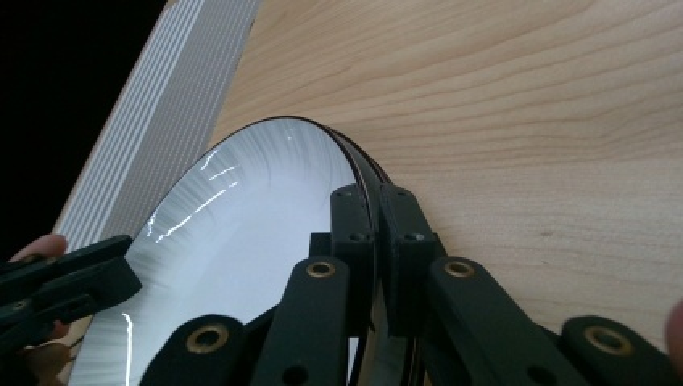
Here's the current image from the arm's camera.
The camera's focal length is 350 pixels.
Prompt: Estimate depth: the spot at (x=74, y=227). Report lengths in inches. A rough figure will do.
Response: approximately 16 inches

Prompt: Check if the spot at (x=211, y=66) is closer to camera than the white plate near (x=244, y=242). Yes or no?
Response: no

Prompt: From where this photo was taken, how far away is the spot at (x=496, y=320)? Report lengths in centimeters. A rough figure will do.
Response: approximately 6 centimeters

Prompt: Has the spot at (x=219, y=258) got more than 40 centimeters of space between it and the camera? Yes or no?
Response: no

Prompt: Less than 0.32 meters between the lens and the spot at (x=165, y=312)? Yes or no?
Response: yes

